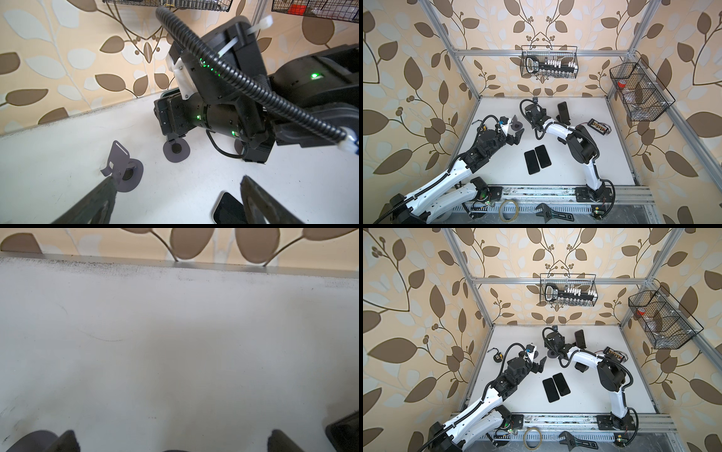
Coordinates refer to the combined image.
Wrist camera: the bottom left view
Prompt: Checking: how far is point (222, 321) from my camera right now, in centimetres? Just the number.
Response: 30.5

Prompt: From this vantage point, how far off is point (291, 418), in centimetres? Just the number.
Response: 24.4

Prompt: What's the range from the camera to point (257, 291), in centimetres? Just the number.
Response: 33.0

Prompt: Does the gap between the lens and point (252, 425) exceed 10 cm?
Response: yes

